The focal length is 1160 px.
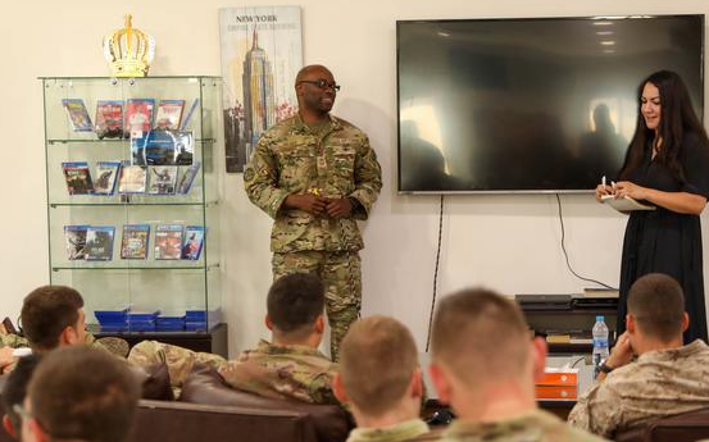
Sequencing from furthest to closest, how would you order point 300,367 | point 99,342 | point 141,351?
point 99,342 → point 141,351 → point 300,367

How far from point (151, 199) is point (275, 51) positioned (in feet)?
3.35

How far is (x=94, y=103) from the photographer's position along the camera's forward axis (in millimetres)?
6216

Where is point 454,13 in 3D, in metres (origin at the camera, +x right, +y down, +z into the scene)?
(0.53, -1.11, 6.19)

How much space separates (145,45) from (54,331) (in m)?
3.01

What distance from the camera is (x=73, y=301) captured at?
11.4 ft

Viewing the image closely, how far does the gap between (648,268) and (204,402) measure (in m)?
2.61

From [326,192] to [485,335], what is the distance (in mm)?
4225

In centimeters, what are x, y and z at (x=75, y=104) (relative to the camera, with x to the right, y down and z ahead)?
(-148, -62, 621)

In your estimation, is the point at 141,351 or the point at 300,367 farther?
the point at 141,351

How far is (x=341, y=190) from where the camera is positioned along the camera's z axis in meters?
5.94

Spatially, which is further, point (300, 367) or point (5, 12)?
point (5, 12)

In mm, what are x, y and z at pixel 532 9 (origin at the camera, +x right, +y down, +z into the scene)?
(944, -1119, 6136)

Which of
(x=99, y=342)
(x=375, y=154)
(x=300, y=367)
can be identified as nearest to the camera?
(x=300, y=367)

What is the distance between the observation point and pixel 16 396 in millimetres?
2353

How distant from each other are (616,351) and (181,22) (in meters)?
3.67

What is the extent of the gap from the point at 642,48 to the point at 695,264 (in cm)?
141

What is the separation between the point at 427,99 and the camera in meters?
6.18

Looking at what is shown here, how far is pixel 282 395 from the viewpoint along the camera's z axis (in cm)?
316

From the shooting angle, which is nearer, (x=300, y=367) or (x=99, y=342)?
(x=300, y=367)

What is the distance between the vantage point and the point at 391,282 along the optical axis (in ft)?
20.7

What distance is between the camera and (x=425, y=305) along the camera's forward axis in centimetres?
629

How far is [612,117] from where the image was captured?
20.0ft
